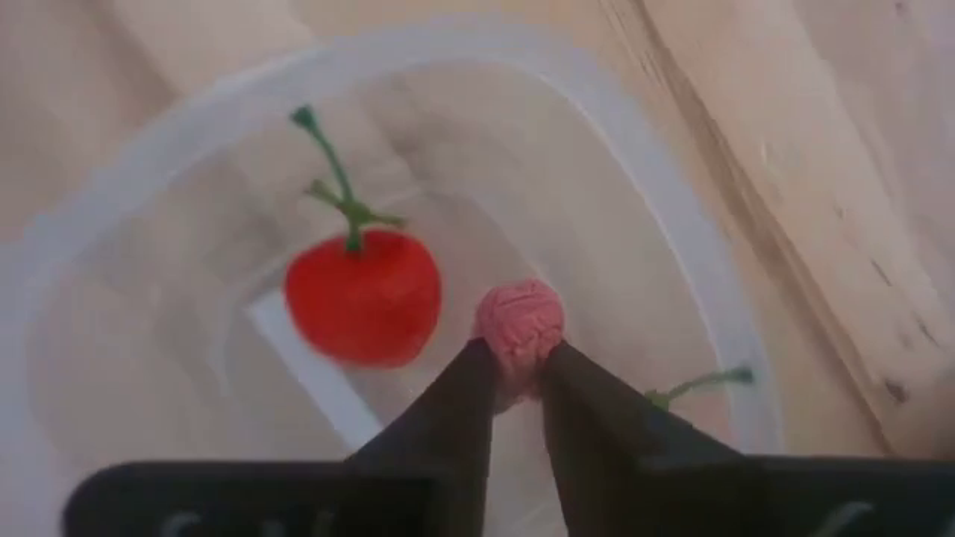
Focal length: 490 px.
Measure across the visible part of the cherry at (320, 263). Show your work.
True size ~ 3.7 cm
Endpoints: (286, 292), (380, 214)
Apparent size = sqrt((380 - 286)**2 + (292 - 214)**2) = 122 px
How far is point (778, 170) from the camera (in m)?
0.173
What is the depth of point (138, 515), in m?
0.035
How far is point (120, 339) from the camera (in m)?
0.152
